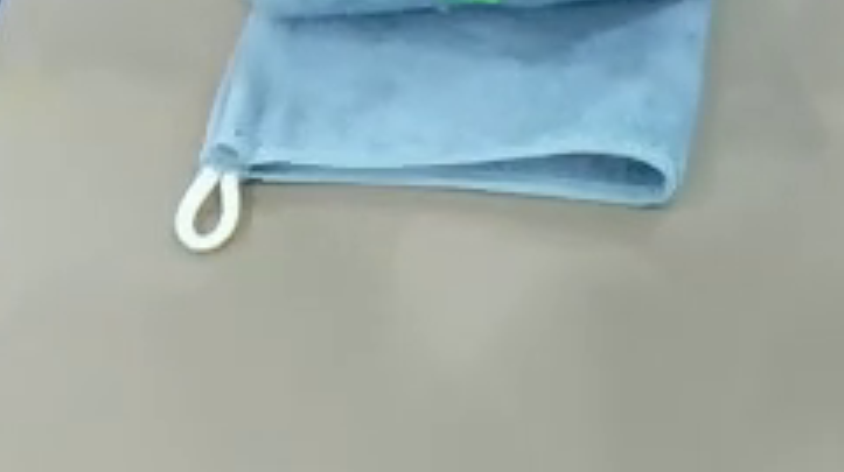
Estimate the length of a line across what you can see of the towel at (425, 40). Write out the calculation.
Actual span: about 17.9 cm
Edge pixels: (236, 49), (704, 29)
Span in pixels = sqrt((704 - 236)^2 + (49 - 29)^2) = 468 px
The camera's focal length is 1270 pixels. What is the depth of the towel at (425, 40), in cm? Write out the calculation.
Depth = focal length * actual span / span in pixels = 1270 * 17.9 / 468 = 48.6 cm
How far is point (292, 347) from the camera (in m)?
0.40
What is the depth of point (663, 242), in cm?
41.8
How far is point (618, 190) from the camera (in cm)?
43.0
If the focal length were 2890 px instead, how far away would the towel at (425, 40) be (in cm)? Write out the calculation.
Depth = focal length * actual span / span in pixels = 2890 * 17.9 / 468 = 110.5 cm
